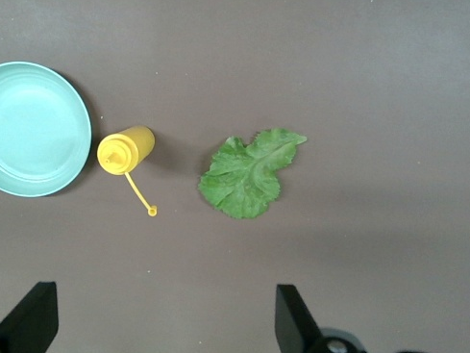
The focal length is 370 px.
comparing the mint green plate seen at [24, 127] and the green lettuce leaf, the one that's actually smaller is the green lettuce leaf.
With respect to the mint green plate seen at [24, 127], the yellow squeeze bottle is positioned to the right in the frame.
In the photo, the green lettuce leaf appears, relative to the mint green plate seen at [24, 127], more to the right.
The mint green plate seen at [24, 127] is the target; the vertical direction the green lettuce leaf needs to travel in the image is up.
